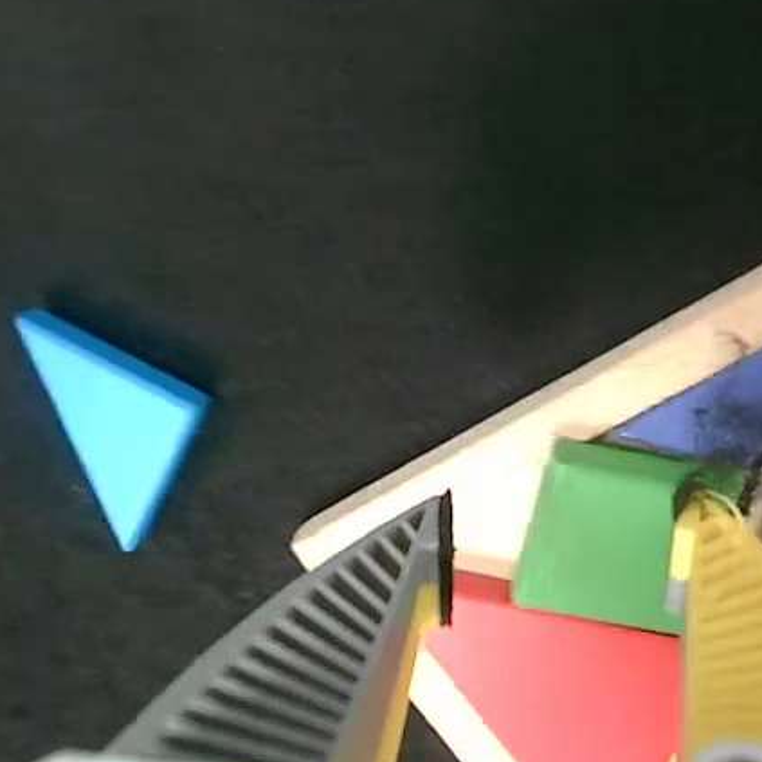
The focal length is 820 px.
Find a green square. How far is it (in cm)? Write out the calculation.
Pixel: (591, 539)
Endpoints: (612, 624), (644, 450)
Size in the image = √((644 − 612)² + (624 − 450)²) = 177 px
Actual size ≈ 3.4 cm
Depth = focal length × actual size ÷ size in the image = 820 × 3.4 ÷ 177 = 15.8 cm
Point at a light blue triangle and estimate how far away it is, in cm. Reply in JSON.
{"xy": [112, 418], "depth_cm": 14.1}
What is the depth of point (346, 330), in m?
0.142
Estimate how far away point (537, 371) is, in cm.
14.5
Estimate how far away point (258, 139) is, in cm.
13.0
